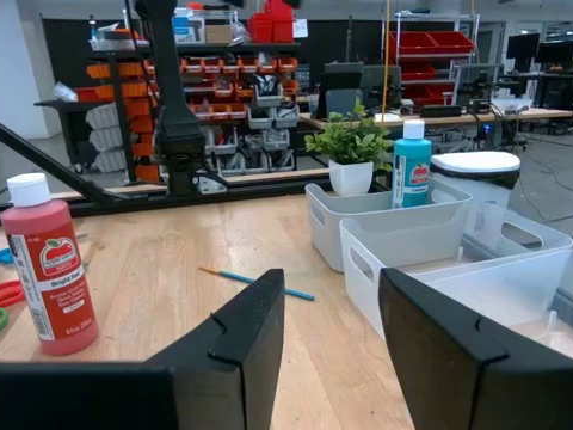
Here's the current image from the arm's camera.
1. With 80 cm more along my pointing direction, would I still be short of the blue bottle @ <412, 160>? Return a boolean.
False
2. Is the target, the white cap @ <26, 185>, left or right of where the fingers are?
left
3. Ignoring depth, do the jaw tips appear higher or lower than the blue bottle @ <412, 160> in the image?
Lower
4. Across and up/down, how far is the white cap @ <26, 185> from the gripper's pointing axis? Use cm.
left by 22.4, then down by 2.6
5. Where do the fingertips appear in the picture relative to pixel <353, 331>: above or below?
Above
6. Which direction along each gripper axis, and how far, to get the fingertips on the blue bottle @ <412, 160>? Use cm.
right by 15.0, then down by 5.2, then forward by 42.1
